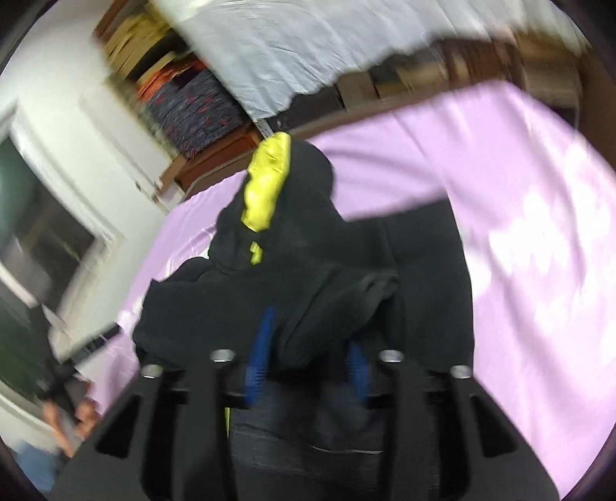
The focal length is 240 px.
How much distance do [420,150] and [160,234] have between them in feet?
1.871

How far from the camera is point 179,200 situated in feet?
4.346

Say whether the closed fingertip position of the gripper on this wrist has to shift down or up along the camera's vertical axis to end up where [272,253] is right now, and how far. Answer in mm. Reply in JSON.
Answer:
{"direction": "up", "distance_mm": 37}

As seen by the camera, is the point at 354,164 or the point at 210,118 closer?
the point at 354,164

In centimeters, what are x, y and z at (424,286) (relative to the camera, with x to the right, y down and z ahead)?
(7.8, 2.1, 13.7)

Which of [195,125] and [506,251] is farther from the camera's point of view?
[195,125]

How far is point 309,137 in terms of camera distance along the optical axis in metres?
0.422

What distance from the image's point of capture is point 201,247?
35.7 cm

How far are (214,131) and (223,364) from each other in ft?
4.612

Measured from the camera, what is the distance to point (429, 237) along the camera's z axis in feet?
0.496

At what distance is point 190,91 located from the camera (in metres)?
0.961

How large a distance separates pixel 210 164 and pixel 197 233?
3.272ft

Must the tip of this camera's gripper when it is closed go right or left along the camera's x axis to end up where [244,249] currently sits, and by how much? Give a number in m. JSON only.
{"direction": "left", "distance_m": 0.071}

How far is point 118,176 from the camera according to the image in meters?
0.948

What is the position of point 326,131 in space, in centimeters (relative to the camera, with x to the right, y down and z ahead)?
(4.2, -23.0, 40.4)

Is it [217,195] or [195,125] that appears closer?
[217,195]

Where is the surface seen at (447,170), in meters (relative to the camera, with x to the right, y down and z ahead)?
(0.156, -0.090, 0.213)

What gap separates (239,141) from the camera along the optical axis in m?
1.073

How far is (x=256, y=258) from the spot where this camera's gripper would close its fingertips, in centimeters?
13.9

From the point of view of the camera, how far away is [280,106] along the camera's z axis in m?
0.872

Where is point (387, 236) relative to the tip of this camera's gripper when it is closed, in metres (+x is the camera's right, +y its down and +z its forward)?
(0.061, -0.049, 0.040)

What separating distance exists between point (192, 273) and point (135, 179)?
1200 mm

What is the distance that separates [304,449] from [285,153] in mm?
356

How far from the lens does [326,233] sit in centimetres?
21.1

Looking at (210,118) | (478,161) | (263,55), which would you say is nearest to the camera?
(478,161)

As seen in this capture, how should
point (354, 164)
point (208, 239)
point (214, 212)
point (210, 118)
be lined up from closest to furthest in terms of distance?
1. point (354, 164)
2. point (208, 239)
3. point (214, 212)
4. point (210, 118)

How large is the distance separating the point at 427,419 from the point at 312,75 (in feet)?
3.385
